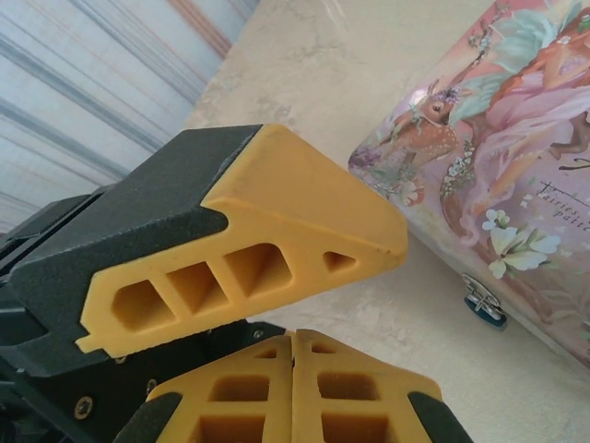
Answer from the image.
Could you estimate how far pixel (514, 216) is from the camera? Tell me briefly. Seen from the camera, pixel (514, 216) lies at a depth of 18.2cm.
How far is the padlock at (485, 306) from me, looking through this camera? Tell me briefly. The z-distance from the camera to the padlock at (485, 306) is 19.8cm.
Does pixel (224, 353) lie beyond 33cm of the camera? No
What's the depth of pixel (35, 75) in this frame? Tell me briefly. Pixel (35, 75) has a depth from the camera of 50.5cm.
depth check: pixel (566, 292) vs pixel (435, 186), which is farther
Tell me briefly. From the camera's viewpoint, the farther of pixel (566, 292) and pixel (435, 186) is pixel (435, 186).
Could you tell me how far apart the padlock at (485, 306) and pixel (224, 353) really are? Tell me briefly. The vector from the padlock at (485, 306) to pixel (224, 353) has a length of 14.6cm.
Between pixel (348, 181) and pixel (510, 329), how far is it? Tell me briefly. The estimated distance from pixel (348, 181) to pixel (510, 329) is 22.2cm.
